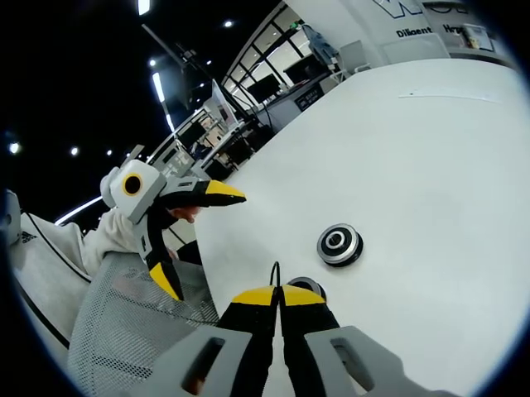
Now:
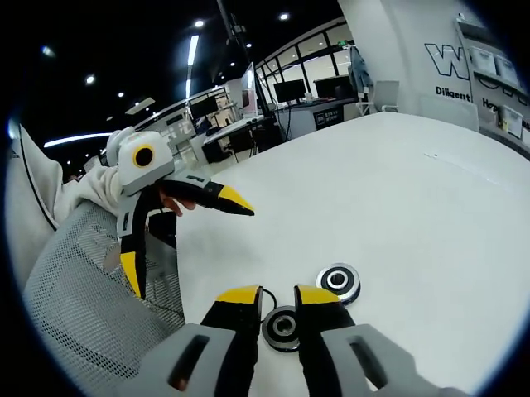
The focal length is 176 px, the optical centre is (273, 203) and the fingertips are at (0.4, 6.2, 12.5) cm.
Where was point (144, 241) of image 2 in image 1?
[169, 256]
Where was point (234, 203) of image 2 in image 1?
[223, 194]
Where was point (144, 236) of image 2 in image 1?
[167, 251]
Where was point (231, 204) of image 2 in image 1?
[221, 197]
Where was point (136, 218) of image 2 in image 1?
[152, 237]
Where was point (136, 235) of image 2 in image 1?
[157, 250]
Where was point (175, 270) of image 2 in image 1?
[207, 286]
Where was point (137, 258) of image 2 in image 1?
[164, 267]
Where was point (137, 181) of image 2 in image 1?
[137, 207]
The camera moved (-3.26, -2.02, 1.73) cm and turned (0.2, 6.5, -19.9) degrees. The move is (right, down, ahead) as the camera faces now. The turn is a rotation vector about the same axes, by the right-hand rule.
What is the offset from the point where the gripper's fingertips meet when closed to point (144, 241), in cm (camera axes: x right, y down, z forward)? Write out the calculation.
Same point in image 1: (169, 256)
Lens distortion: too large to triangulate
Depth ≈ 15.9 cm
Right of the camera ≈ -14.8 cm
Down from the camera ≈ 4.5 cm
From the fingertips = (right, down, depth) - fingertips = (-14.8, 4.5, 15.9) - (0.4, 6.2, 12.5) = (-15.2, -1.7, 3.4) cm
Between the fingers? no
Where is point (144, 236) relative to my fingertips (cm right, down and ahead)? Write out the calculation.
Same point in image 1: (167, 251)
Lens distortion: too large to triangulate
Depth ≈ 16.3 cm
Right of the camera ≈ -15.1 cm
Down from the camera ≈ 3.9 cm
From the fingertips = (right, down, depth) - fingertips = (-15.1, 3.9, 16.3) - (0.4, 6.2, 12.5) = (-15.5, -2.3, 3.8) cm
Between the fingers? no
